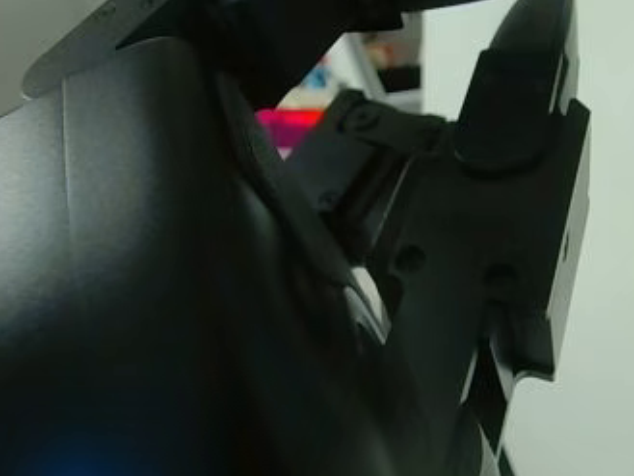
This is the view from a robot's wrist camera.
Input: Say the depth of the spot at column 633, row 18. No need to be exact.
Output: 10 in.
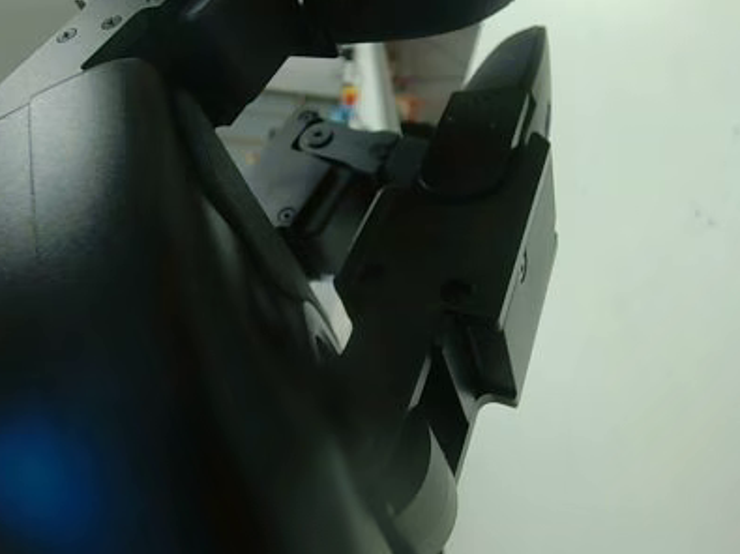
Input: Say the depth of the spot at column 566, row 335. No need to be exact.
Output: 15 in.
